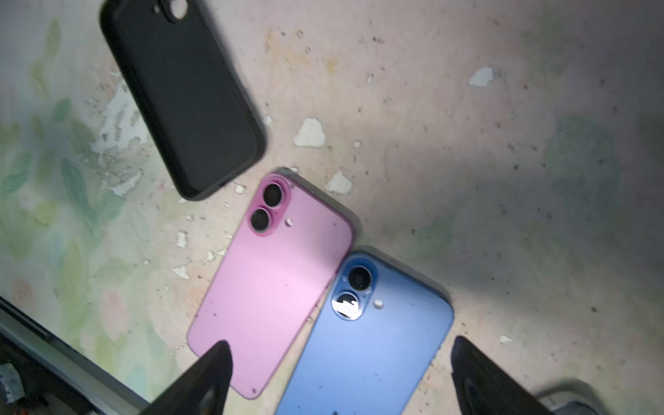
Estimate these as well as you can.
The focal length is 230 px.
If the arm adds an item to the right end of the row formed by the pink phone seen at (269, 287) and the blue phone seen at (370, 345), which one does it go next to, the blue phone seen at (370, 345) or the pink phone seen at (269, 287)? the blue phone
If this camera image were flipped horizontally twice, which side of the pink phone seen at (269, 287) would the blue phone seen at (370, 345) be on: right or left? right
